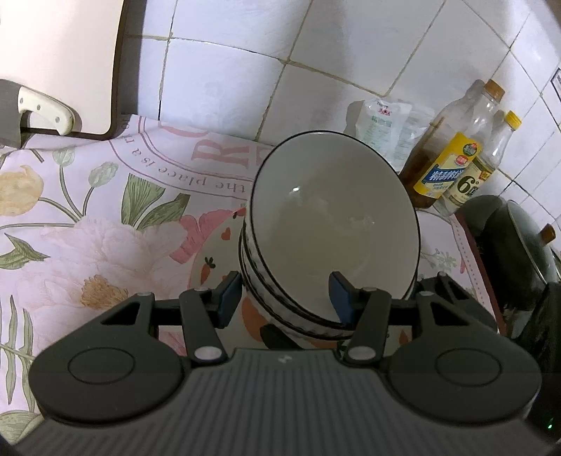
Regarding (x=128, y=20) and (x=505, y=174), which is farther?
(x=505, y=174)

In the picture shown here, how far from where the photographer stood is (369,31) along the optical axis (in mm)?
253

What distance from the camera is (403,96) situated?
32.9cm

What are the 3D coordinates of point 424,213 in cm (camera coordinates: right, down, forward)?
(25.4, -0.7, 42.3)

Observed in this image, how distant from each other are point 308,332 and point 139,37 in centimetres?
36.5

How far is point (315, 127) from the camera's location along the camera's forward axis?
0.373 m

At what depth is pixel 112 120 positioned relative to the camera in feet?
0.865

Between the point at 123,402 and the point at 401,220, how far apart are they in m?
0.194

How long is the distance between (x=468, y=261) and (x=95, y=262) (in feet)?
1.864

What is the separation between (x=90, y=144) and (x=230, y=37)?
0.734ft

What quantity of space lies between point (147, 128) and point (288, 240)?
0.888 feet

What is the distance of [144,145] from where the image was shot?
0.296 meters

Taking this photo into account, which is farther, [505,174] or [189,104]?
[505,174]

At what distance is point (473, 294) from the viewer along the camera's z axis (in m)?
0.349

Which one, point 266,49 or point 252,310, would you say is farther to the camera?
point 266,49

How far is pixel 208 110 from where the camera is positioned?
33.7 centimetres

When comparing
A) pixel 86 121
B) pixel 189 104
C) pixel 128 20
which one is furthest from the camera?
pixel 189 104

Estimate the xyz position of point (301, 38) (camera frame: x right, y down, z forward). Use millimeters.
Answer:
(22, -218, 265)

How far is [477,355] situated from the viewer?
0.048 meters

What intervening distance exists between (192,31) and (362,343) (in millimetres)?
342

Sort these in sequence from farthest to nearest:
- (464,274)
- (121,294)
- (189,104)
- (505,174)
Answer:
(505,174), (464,274), (189,104), (121,294)

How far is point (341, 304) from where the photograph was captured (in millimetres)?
113

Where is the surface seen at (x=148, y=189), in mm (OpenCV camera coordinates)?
(-149, -31, 262)
